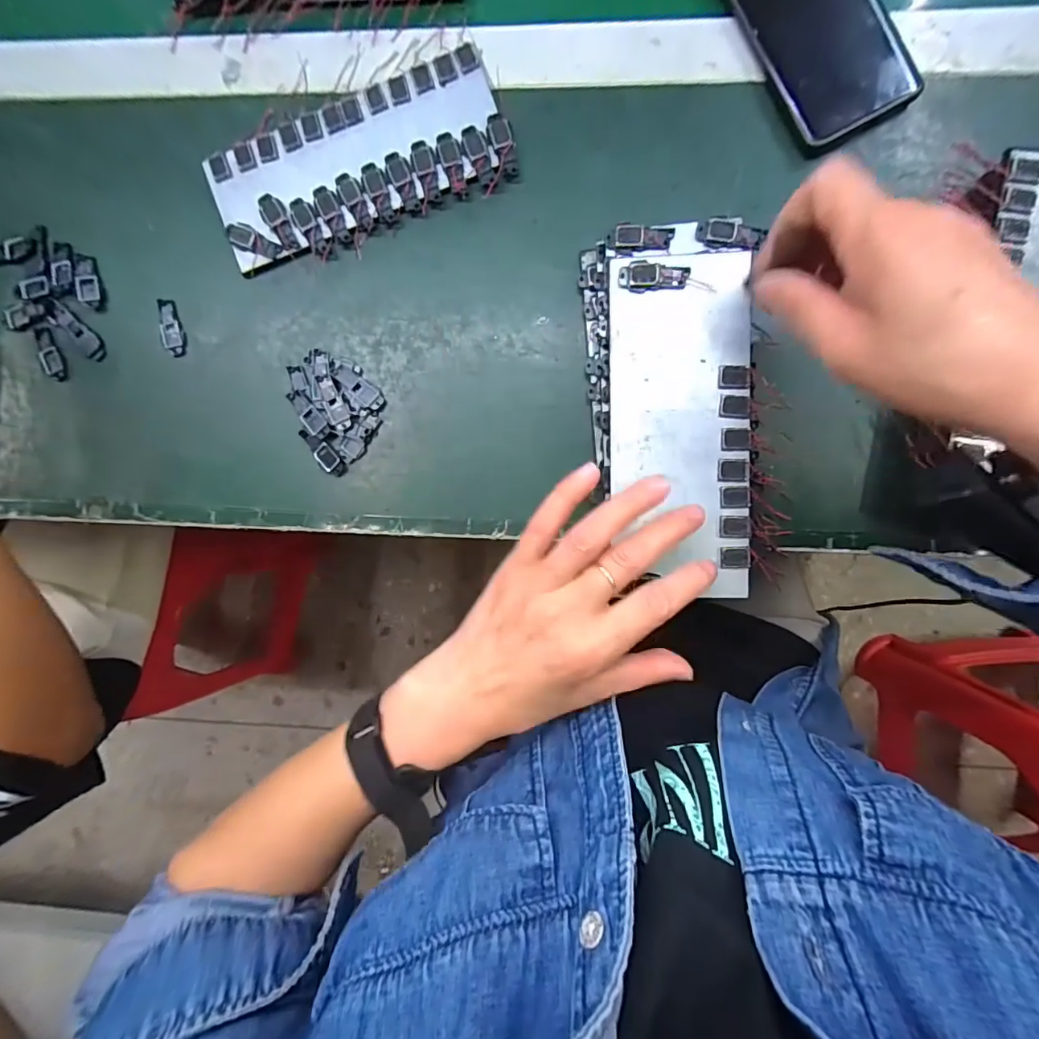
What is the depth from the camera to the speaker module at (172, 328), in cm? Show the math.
Edge pixels: (165, 299), (177, 358)
Actual span across the line of sight: about 4.3 cm
Span in the image = sqrt((177 - 165)^2 + (358 - 299)^2) = 60 px
Focal length: about 500 px
Distance from the camera = focal length * actual span / span in the image = 500 * 4.3 / 60 = 35.8 cm
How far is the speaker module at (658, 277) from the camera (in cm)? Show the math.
Edge pixels: (618, 276), (690, 276)
Actual span across the line of sight: about 4.2 cm
Span in the image = 690 - 618 = 72 px
Distance from the camera = focal length * actual span / span in the image = 500 * 4.2 / 72 = 29.2 cm
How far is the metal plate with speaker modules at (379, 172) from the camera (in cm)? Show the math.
Edge pixels: (222, 224), (497, 107)
Actual span across the line of sight: about 20.3 cm
Span in the image = sqrt((497 - 222)^2 + (224 - 107)^2) = 299 px
Distance from the camera = focal length * actual span / span in the image = 500 * 20.3 / 299 = 33.9 cm
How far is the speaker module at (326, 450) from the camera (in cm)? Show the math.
Edge pixels: (302, 429), (342, 475)
Actual span across the line of sight: about 4.3 cm
Span in the image = sqrt((342 - 302)^2 + (475 - 429)^2) = 61 px
Distance from the camera = focal length * actual span / span in the image = 500 * 4.3 / 61 = 35.2 cm
